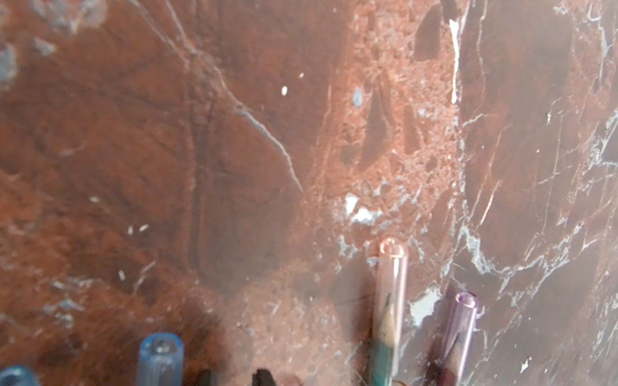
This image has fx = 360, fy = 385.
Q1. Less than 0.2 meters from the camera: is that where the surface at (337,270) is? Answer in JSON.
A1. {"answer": true}

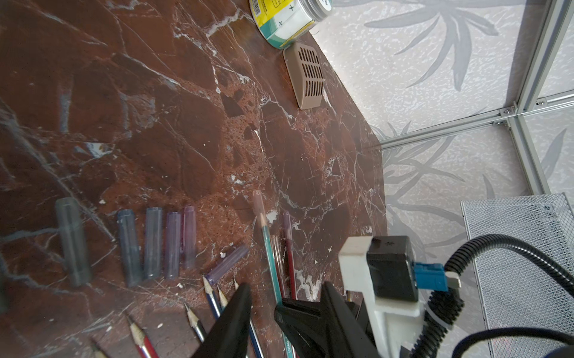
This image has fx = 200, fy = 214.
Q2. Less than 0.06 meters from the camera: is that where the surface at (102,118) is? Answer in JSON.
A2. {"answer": false}

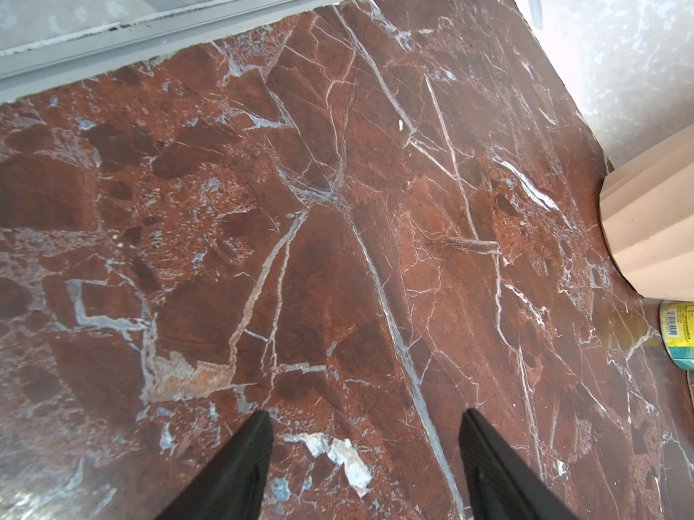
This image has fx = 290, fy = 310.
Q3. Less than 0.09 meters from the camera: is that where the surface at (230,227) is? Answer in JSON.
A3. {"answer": false}

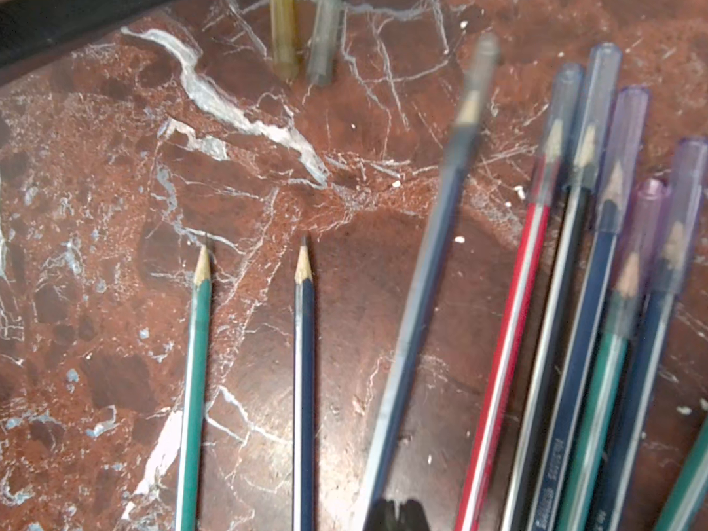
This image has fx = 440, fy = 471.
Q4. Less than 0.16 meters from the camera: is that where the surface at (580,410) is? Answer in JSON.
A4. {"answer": true}

